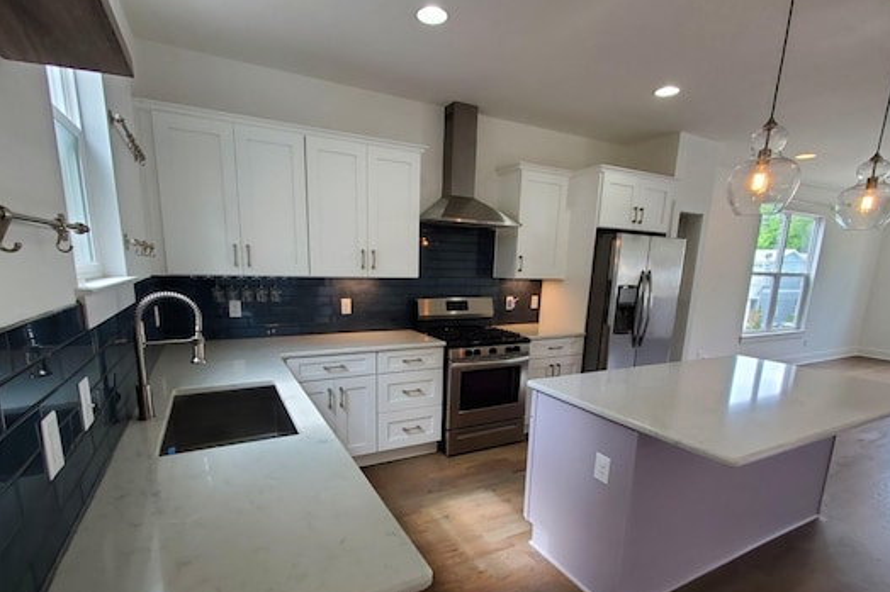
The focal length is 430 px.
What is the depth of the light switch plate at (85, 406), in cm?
108.9
